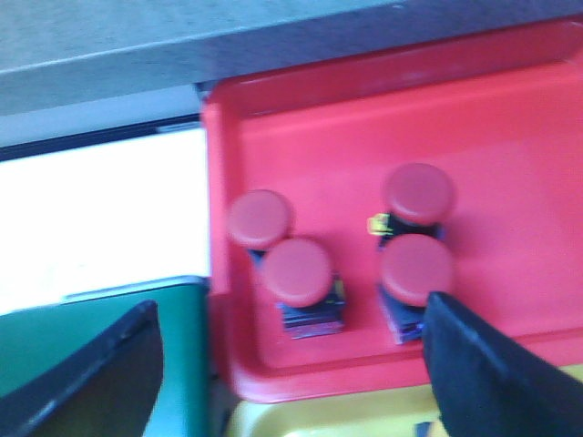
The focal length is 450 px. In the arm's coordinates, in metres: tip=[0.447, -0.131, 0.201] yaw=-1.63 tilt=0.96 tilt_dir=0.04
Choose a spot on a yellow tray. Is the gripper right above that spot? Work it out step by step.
Yellow tray: pixel (383, 413)
Where the gripper would land: (343, 431)
Offset right in the picture ≈ 0.025 m
Offset up in the picture ≈ 0.007 m
Picture right, in the arm's axes = (cos(yaw), sin(yaw)) = (cos(-1.63), sin(-1.63)) = (-0.059, -0.998)
Picture up, in the arm's axes = (-sin(yaw), cos(yaw)) = (0.998, -0.059)
Move = offset right × picture right + offset up × picture up = 0.025 × (-0.059, -0.998) + 0.007 × (0.998, -0.059) = (0.006, -0.025) m
New position = tip + move = (0.447, -0.131) + (0.006, -0.025) = (0.453, -0.156) m
Length of the move = √(0.006² + (-0.025)²) = 0.026 m
Lined up (within 0.02 m)? 0.026 ≥ 0.02, so no
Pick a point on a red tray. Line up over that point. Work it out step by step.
Red tray: pixel (485, 106)
Where the gripper would land: (343, 431)
Offset right in the picture ≈ 0.133 m
Offset up in the picture ≈ 0.232 m
Picture right, in the arm's axes = (cos(yaw), sin(yaw)) = (cos(-1.63), sin(-1.63)) = (-0.059, -0.998)
Picture up, in the arm's axes = (-sin(yaw), cos(yaw)) = (0.998, -0.059)
Move = offset right × picture right + offset up × picture up = 0.133 × (-0.059, -0.998) + 0.232 × (0.998, -0.059) = (0.224, -0.146) m
New position = tip + move = (0.447, -0.131) + (0.224, -0.146) = (0.671, -0.277) m
Length of the move = √(0.224² + (-0.146)²) = 0.267 m
Lined up already (within 0.02 m)? 0.267 ≥ 0.02, so no
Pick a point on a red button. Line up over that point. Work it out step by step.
Red button: pixel (415, 259)
Where the gripper would land: (343, 431)
Offset right in the picture ≈ 0.047 m
Offset up in the picture ≈ 0.065 m
Picture right, in the arm's axes = (cos(yaw), sin(yaw)) = (cos(-1.63), sin(-1.63)) = (-0.059, -0.998)
Picture up, in the arm's axes = (-sin(yaw), cos(yaw)) = (0.998, -0.059)
Move = offset right × picture right + offset up × picture up = 0.047 × (-0.059, -0.998) + 0.065 × (0.998, -0.059) = (0.062, -0.051) m
New position = tip + move = (0.447, -0.131) + (0.062, -0.051) = (0.509, -0.182) m
Length of the move = √(0.062² + (-0.051)²) = 0.080 m
Lined up already (within 0.02 m)? 0.080 ≥ 0.02, so no
